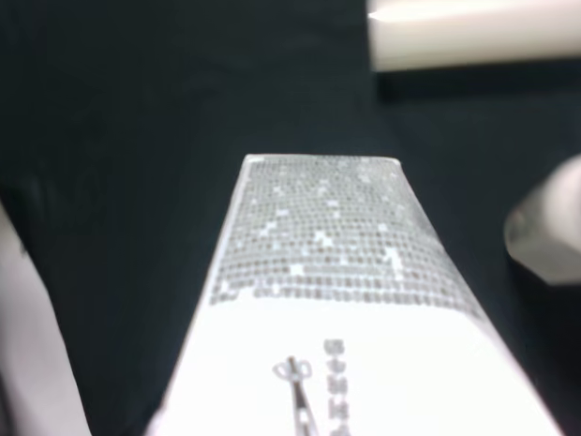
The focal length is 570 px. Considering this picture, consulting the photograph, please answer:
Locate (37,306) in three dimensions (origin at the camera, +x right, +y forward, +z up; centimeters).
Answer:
(-18.6, 42.2, -6.5)

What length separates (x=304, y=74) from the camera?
1.399 ft

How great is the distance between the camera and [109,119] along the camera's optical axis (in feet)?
1.451

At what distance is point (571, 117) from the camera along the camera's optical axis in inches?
15.46

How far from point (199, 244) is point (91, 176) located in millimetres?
101

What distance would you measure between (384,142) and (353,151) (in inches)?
0.89

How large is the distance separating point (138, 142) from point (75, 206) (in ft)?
0.224

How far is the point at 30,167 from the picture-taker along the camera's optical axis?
44.5cm

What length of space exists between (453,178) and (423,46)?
0.304 feet

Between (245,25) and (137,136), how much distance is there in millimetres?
118

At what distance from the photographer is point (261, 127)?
1.392ft

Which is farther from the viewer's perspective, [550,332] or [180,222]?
[180,222]

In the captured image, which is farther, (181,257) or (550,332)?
(181,257)

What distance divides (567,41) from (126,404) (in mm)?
380

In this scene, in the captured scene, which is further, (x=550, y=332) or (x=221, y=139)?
(x=221, y=139)

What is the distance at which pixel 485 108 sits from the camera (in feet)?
1.324

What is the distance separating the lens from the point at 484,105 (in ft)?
1.325

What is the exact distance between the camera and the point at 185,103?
1.430ft

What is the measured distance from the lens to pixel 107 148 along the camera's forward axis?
0.439m

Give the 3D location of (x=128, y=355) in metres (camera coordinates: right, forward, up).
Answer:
(-0.116, 0.411, -0.099)

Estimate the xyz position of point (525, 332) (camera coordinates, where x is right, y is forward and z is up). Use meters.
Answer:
(0.153, 0.376, -0.075)
